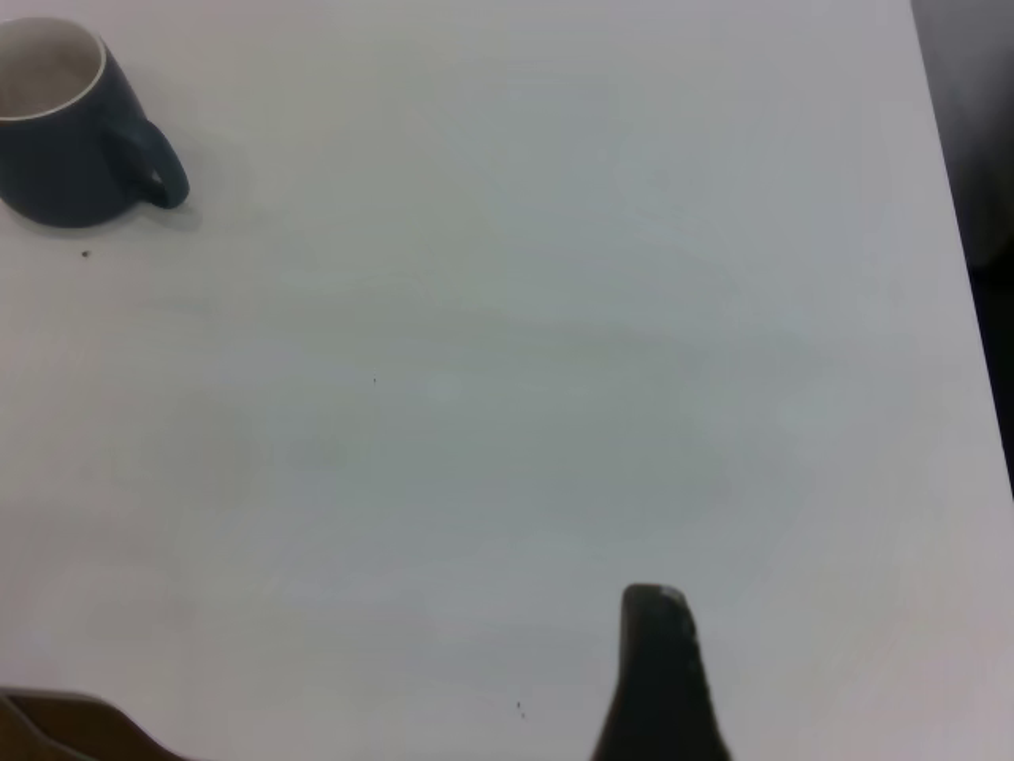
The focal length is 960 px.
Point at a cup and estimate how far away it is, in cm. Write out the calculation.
Location: (83, 154)
Edges: (94, 34), (94, 224)
Size in the image = 224 - 34 = 190 px
Real size: about 10.8 cm
Distance = focal length * real size / size in the image = 960 * 10.8 / 190 = 54.6 cm
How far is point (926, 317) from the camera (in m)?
0.555
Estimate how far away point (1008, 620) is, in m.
0.470
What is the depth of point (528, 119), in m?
0.618
